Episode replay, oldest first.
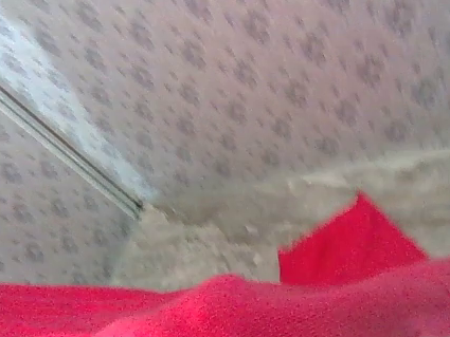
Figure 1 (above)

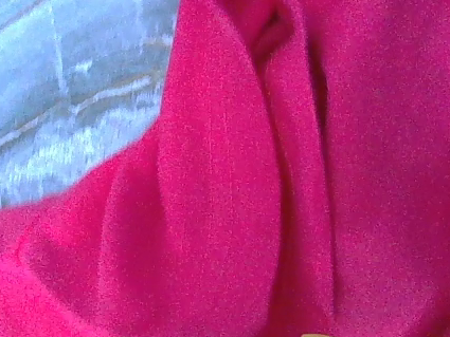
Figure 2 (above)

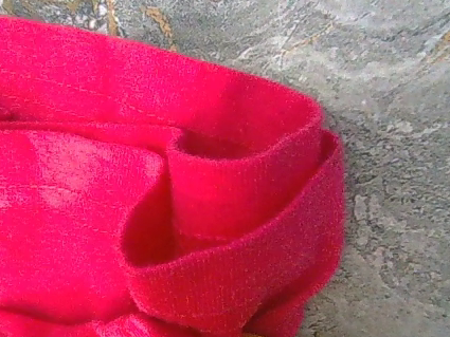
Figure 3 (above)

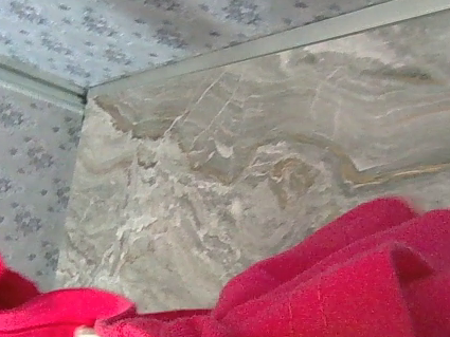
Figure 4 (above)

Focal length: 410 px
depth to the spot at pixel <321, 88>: 39cm.
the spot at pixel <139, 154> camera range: 57cm.
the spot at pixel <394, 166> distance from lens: 33cm.
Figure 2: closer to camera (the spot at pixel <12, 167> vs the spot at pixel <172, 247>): The spot at pixel <172, 247>.
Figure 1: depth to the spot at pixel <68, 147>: 93cm.
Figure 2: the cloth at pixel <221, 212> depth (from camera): 13cm.
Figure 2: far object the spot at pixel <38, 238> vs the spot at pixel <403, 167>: The spot at pixel <38, 238>.
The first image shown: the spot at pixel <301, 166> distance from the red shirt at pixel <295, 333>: 74cm.
